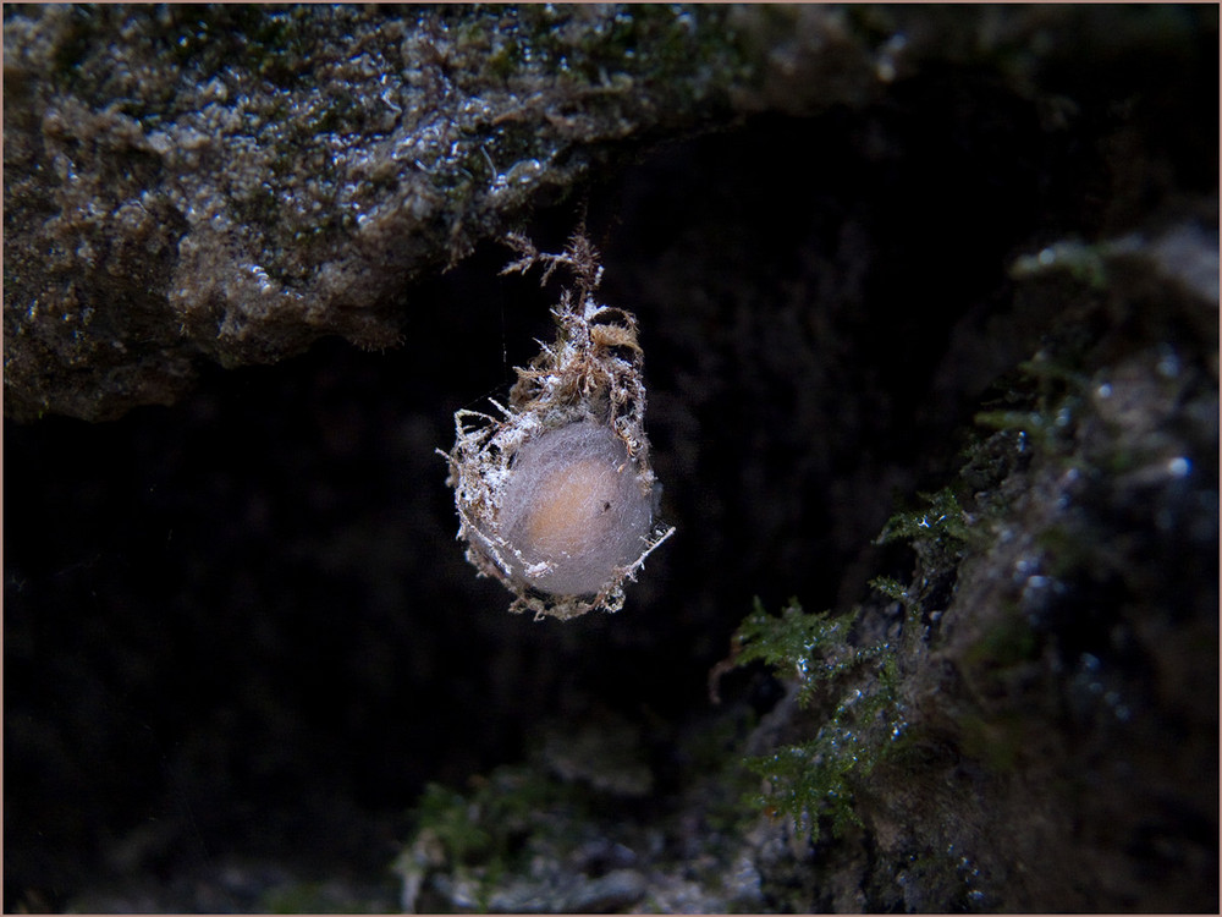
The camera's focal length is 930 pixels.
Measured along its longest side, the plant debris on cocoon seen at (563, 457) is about 18 mm.
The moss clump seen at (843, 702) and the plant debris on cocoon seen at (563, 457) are 18 mm apart.
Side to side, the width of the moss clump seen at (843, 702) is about 8 mm.
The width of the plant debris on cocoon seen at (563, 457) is 10 mm.
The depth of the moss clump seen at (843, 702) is 45 mm.
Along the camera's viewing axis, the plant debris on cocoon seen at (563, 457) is 44 mm out.
